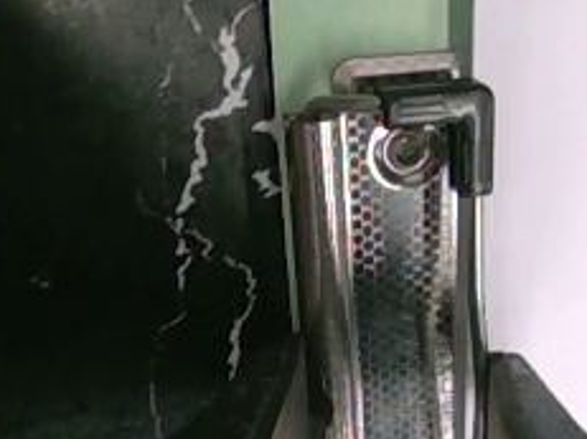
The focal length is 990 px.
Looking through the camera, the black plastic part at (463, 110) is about 13.2 cm away.
